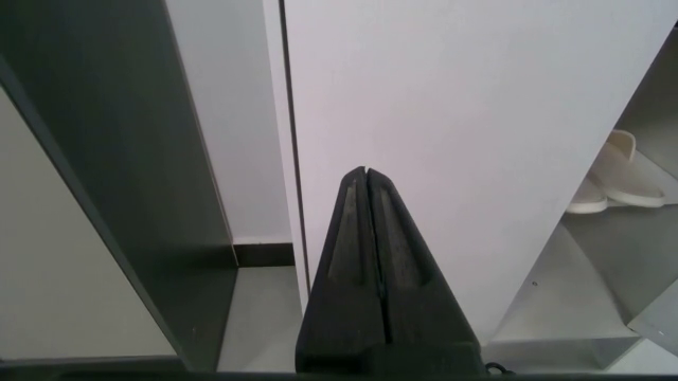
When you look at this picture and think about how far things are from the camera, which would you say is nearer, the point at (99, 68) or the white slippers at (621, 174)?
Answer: The point at (99, 68).
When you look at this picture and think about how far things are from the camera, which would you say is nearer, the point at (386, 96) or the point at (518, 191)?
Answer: The point at (386, 96).
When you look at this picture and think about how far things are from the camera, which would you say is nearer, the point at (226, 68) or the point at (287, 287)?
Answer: The point at (226, 68).
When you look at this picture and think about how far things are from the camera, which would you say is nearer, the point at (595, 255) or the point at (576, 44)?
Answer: The point at (576, 44).
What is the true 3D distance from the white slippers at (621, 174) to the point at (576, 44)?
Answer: About 27 cm.
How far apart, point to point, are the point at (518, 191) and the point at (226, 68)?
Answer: About 38 cm.
